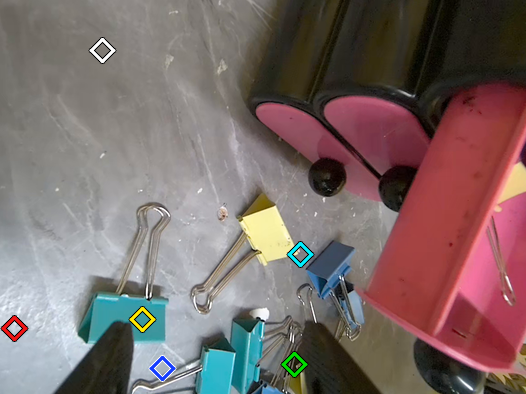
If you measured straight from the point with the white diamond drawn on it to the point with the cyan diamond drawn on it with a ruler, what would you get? Going straight from the point with the white diamond drawn on it to the point with the cyan diamond drawn on it covers 24.6 centimetres.
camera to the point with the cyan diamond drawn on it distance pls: The point with the cyan diamond drawn on it lies at roughly 31.9 centimetres from the camera.
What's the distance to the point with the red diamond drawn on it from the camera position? From where the picture was taken, the point with the red diamond drawn on it is about 14.9 centimetres away.
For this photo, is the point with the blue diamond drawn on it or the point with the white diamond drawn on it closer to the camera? When the point with the blue diamond drawn on it and the point with the white diamond drawn on it are compared by distance to the camera, the closer is the point with the white diamond drawn on it.
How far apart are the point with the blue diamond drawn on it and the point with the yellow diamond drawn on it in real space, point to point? The point with the blue diamond drawn on it and the point with the yellow diamond drawn on it are 5.4 centimetres apart.
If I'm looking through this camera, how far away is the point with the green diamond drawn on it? Relative to the camera, the point with the green diamond drawn on it sits at a depth of 34.2 centimetres.
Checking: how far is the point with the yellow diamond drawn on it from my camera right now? The photo places the point with the yellow diamond drawn on it at a depth of 19.2 centimetres.
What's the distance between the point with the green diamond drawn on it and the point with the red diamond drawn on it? The actual distance between the point with the green diamond drawn on it and the point with the red diamond drawn on it is close to 27.0 centimetres.
